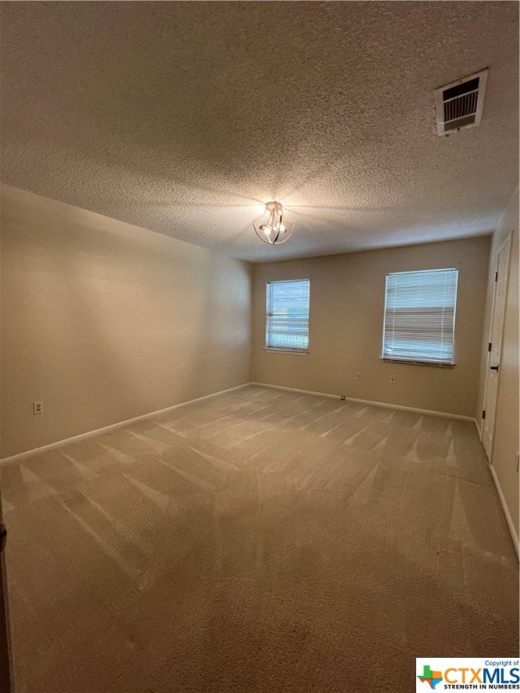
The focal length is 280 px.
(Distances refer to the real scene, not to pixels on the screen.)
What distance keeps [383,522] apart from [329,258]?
4120 mm

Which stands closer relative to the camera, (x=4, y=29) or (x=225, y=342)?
(x=4, y=29)

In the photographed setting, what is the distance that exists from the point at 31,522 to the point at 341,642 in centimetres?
206

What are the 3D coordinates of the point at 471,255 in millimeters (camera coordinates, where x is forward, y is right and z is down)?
(3750, 2871, -1230)

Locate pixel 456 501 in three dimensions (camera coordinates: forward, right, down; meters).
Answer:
(2.17, 1.54, 1.22)

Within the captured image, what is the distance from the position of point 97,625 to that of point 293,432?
2.47m

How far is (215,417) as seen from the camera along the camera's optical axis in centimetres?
396

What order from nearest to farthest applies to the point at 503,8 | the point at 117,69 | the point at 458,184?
1. the point at 503,8
2. the point at 117,69
3. the point at 458,184

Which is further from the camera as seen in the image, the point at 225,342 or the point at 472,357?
the point at 225,342

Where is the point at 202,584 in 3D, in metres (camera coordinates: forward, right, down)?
(1.47, -0.30, 1.26)

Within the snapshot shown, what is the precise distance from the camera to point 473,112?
4.91 ft

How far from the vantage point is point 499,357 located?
2578 millimetres

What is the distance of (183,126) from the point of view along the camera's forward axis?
1.67 metres

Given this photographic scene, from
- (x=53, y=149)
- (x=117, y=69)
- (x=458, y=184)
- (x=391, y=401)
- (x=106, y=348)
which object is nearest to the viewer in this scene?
(x=117, y=69)

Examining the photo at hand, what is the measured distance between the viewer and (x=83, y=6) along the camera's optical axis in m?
1.03

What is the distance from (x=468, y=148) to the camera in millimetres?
1825

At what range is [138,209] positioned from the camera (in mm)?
3035

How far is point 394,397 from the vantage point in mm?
4406

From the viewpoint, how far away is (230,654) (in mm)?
1162

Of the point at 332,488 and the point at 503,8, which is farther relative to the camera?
the point at 332,488

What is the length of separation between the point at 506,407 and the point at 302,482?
1763 mm

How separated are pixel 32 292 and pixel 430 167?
145 inches

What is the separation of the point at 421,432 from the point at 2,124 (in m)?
4.68
